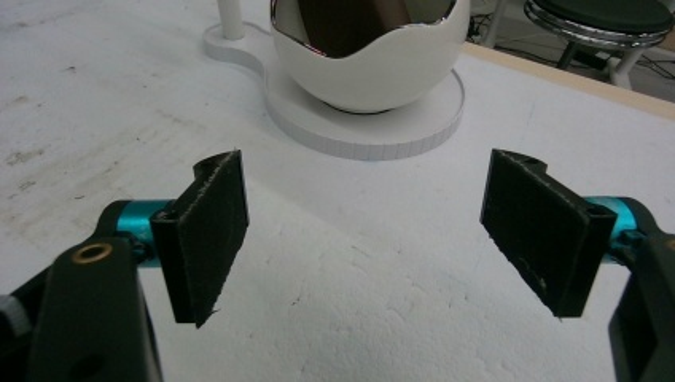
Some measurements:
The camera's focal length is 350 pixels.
### From the bowl at (374, 72), how far is the spot at pixel (107, 223)? Report lengths in cm.
16.3 cm

### Compute the depth of the bowl at (374, 72) in camera coordinates. Report lengths in cm.
20.3 cm

### How far from the camera would you say the spot at pixel (121, 51) is? Report lengths in cm.
33.1 cm

### Pick the nearer of the spot at pixel (164, 156) and the spot at pixel (561, 19).
the spot at pixel (164, 156)

### Straight-line distance, the spot at pixel (634, 97) to the spot at pixel (561, 19)? Report lengths in cm.
59.4 cm

### Would the spot at pixel (107, 223) be farther from the viewpoint than the spot at pixel (304, 172)? Answer yes or no.
no

